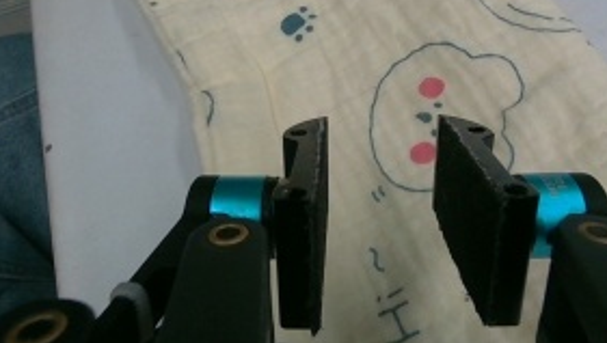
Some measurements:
Comparing the cloth seen at <396, 44> with the spot at <204, 195>, the nearer to the camera is the spot at <204, 195>.
Along the camera's viewing axis, the spot at <292, 201> is 73 mm out.
distance from the cloth seen at <396, 44> to the spot at <292, 201> is roughly 125 mm
In the depth comparison of the spot at <135, 100> and the spot at <504, 154>, the closer one is the spot at <504, 154>.
